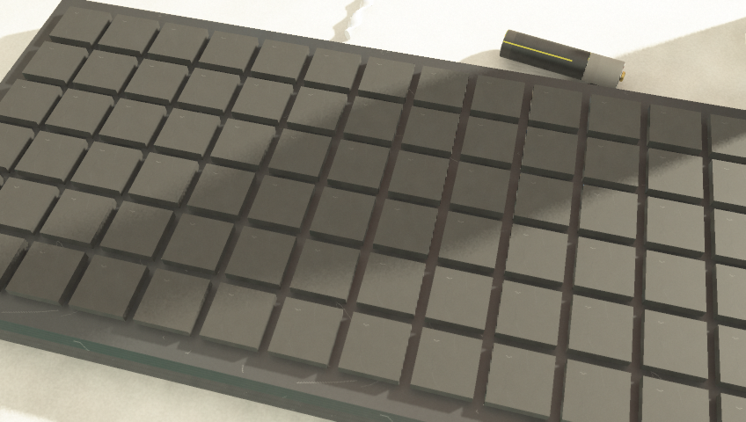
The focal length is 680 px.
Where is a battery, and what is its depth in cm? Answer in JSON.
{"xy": [562, 59], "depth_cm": 24.8}
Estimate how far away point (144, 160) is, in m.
0.22
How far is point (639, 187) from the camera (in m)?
0.21
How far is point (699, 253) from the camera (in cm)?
19.5
